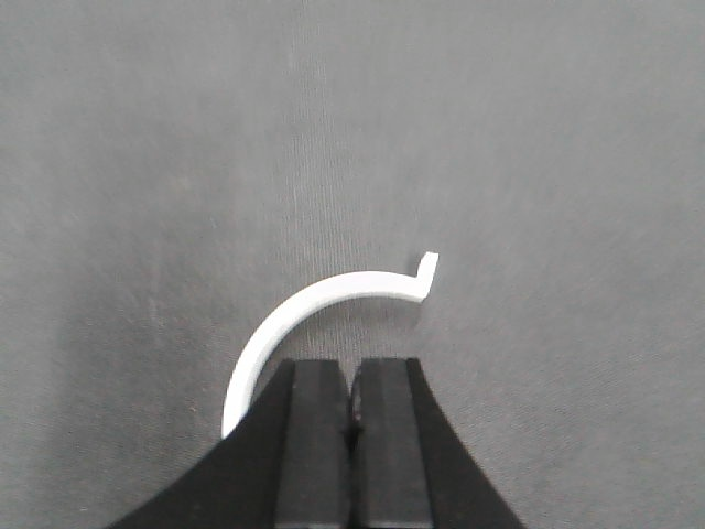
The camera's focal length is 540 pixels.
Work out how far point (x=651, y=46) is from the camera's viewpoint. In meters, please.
The depth is 0.393 m.
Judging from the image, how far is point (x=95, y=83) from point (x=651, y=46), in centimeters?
Around 39.3 cm.
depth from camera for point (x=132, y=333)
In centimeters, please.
Maybe 31.1 cm.
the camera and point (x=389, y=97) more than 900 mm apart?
nope
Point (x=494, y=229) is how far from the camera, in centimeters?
About 33.6 cm.
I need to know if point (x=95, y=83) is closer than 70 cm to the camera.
yep
